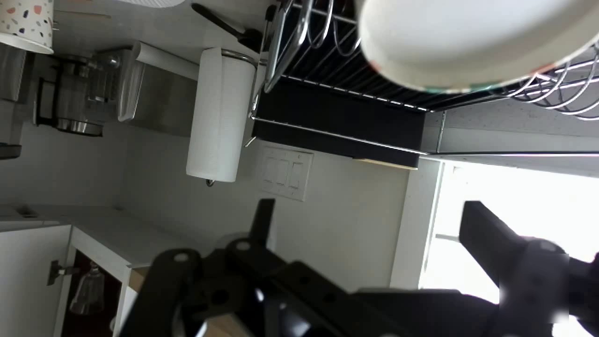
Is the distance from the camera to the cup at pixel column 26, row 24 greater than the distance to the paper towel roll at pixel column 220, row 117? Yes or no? no
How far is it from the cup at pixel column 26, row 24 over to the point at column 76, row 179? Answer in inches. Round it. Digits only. 34
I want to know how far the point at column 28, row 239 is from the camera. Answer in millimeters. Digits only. 829
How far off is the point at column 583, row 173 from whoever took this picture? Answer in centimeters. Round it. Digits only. 49
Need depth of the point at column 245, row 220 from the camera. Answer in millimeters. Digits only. 946
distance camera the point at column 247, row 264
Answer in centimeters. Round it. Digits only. 10
